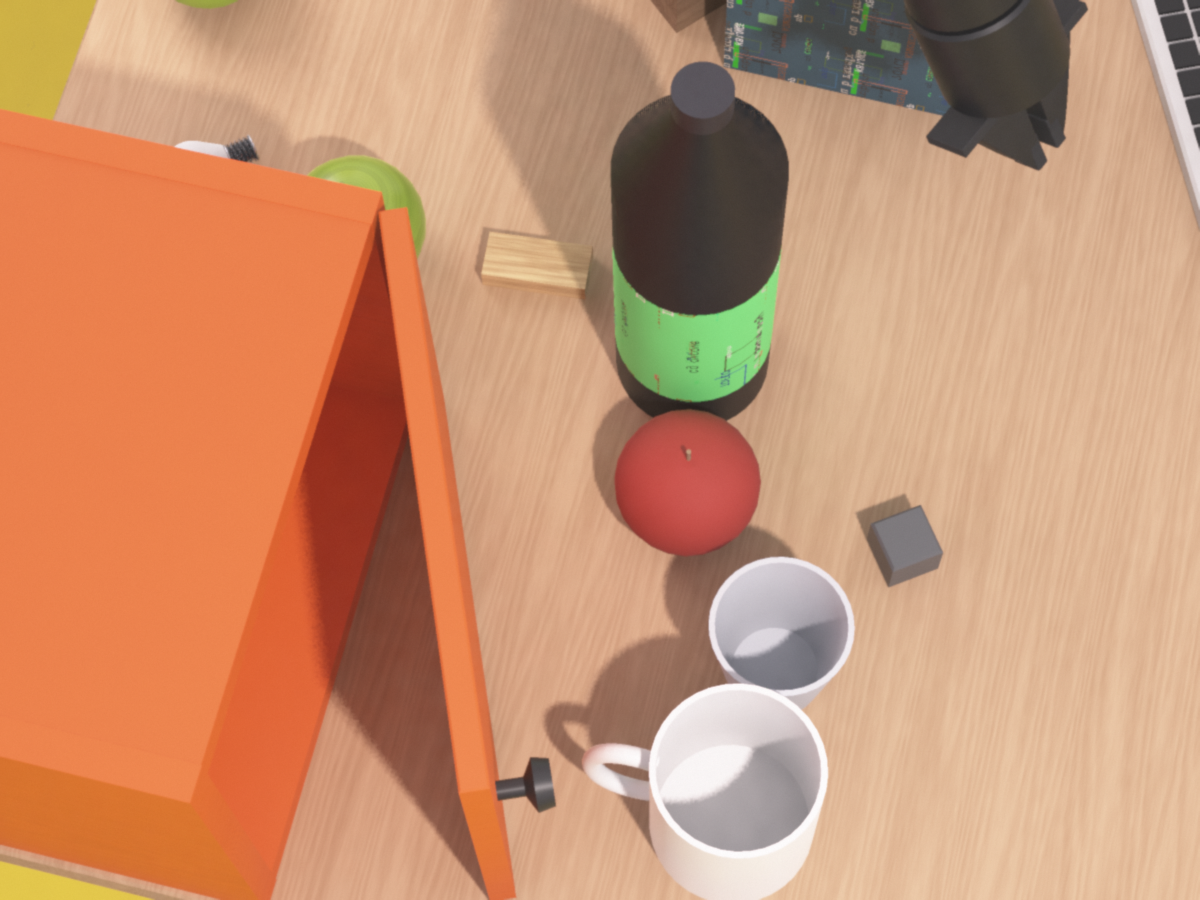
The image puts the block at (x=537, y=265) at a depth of 1.48 metres.
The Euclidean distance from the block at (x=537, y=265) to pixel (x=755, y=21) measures 0.19 metres.
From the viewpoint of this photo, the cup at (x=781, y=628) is 1.41 metres away.
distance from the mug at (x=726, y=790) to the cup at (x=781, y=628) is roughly 0.10 metres
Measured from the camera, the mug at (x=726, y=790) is 1.37 metres away.
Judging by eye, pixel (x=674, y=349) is 1.35 metres from the camera.
